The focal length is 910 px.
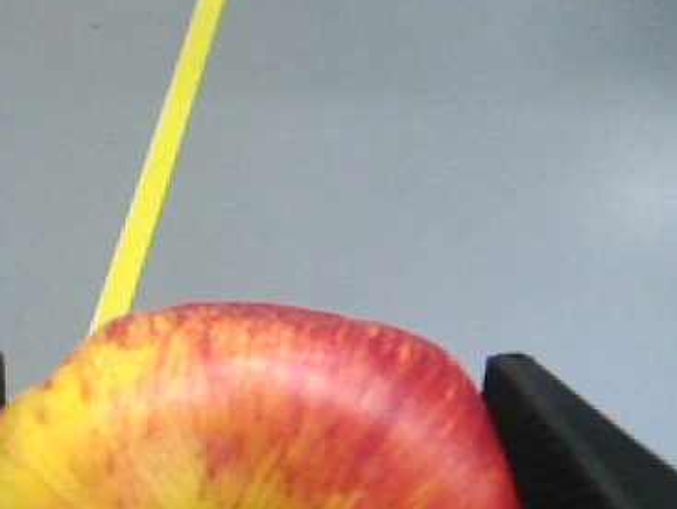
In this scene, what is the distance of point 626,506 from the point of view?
8.5cm

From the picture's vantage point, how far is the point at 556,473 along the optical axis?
9.6 cm

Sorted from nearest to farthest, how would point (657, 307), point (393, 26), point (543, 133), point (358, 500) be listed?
point (358, 500) → point (657, 307) → point (543, 133) → point (393, 26)

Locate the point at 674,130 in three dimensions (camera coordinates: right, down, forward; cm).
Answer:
(48.8, -18.5, 138.0)

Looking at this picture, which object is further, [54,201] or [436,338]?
[54,201]

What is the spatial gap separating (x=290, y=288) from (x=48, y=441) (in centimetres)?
130.5

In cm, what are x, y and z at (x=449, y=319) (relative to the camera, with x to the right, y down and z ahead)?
(15.3, 9.0, 130.3)

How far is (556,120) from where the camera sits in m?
1.44

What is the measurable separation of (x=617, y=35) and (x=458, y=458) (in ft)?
4.98

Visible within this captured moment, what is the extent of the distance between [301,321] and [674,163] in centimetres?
134.4

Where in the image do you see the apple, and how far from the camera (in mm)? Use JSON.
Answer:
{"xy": [251, 497], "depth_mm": 96}

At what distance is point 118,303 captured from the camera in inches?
56.71

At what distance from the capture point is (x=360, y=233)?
4.614ft

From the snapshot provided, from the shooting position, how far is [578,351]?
1240 mm

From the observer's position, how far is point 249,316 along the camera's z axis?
4.11 inches

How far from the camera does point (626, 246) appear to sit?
1.30 metres

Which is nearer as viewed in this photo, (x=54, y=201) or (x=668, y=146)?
(x=668, y=146)

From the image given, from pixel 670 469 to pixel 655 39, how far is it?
1499 millimetres
